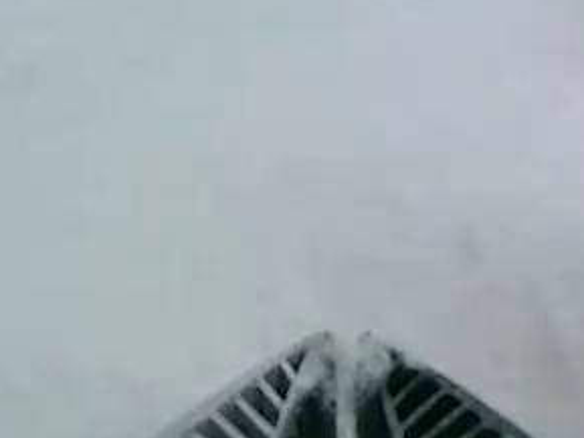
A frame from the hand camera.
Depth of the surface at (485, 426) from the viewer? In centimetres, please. About 11.3 cm from the camera.
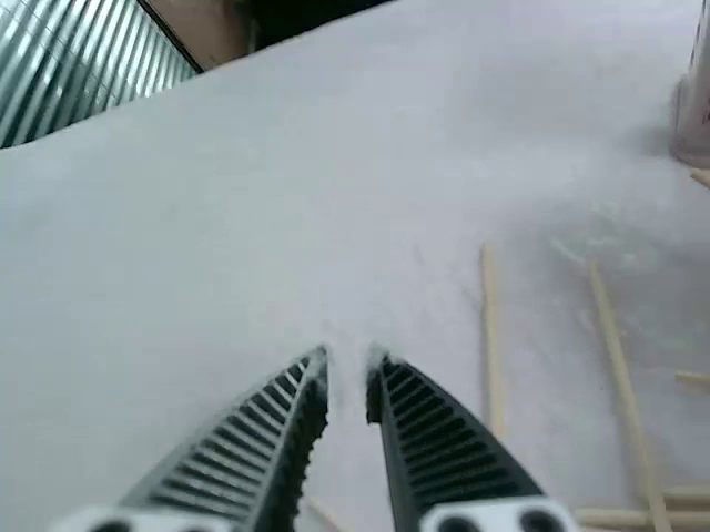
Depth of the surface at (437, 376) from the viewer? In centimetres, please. About 22.8 cm from the camera.
